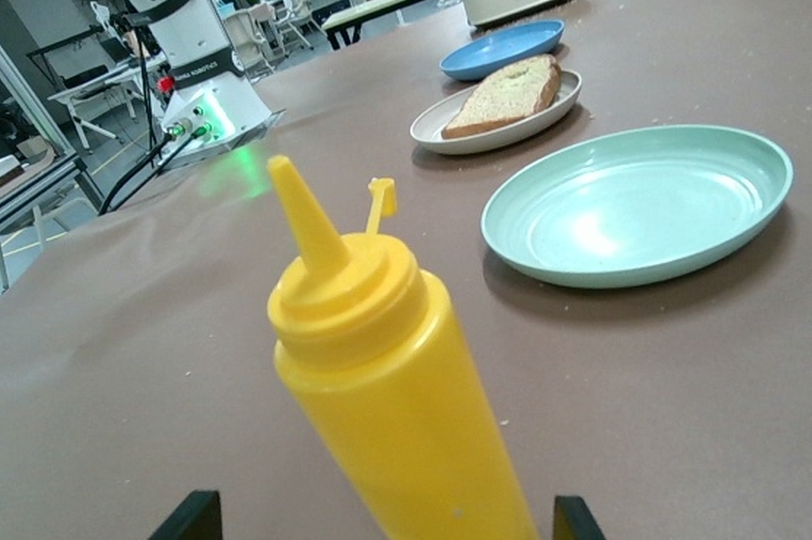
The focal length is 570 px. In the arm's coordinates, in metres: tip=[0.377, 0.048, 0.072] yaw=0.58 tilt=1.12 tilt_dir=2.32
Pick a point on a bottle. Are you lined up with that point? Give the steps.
Bottle: at (399, 416)
Spot straight below the gripper: (392, 507)
Gap right in the picture ≈ 0.017 m
Gap up in the picture ≈ -0.005 m (measured in the arm's xy plane; from this camera angle, the point appears above the landing spot)
Picture right, in the arm's axes = (cos(yaw), sin(yaw)) = (cos(0.58), sin(0.58)) = (0.836, 0.548)
Picture up, in the arm's axes = (-sin(yaw), cos(yaw)) = (-0.548, 0.836)
Move = gap right × picture right + gap up × picture up = 0.017 × (0.836, 0.548) + (-0.005) × (-0.548, 0.836) = (0.017, 0.005) m
Goal = tip + move = (0.377, 0.048) + (0.017, 0.005) = (0.394, 0.053) m
Length of the move = √(0.017² + 0.005²) = 0.018 m
Lined up (within 0.02 m)? 0.018 < 0.02, so yes
